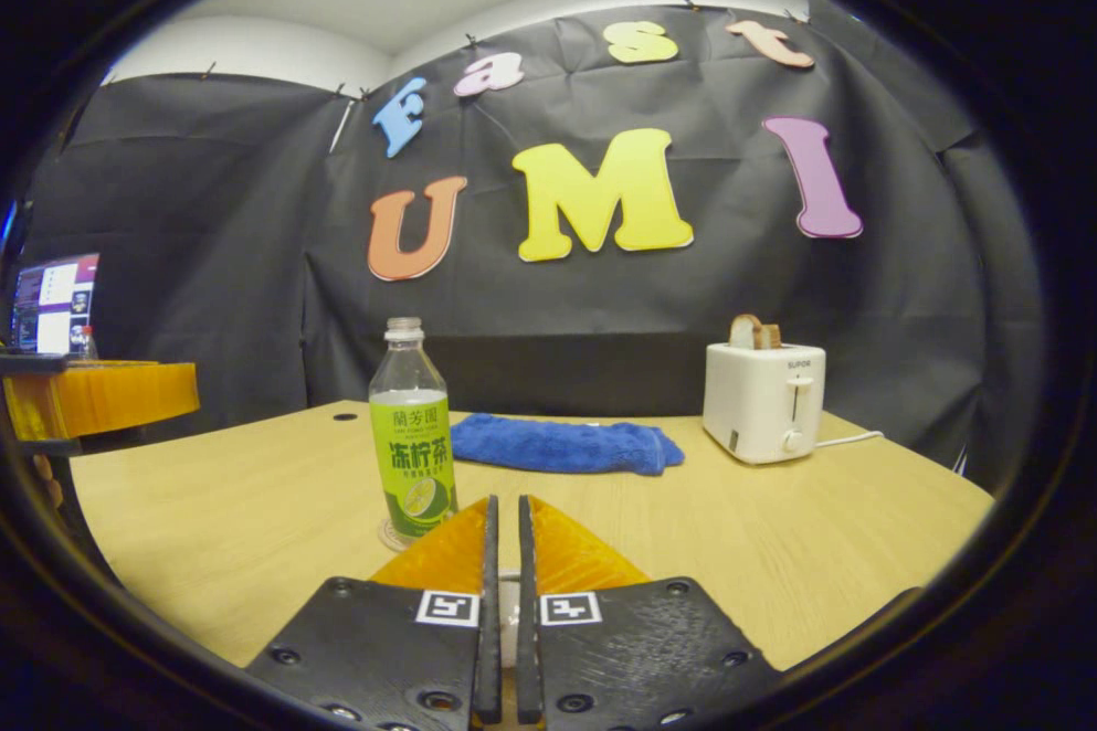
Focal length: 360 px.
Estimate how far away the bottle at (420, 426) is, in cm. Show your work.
Physical span ≈ 5.8 cm
Endpoints: (374, 431), (449, 424)
Apparent span = √((449 − 374)² + (431 − 424)²) = 75 px
Depth = focal length × physical span / apparent span = 360 × 5.8 / 75 = 27.8 cm
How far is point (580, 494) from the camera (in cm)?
39.5
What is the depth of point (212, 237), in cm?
72.8
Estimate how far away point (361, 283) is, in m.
0.920
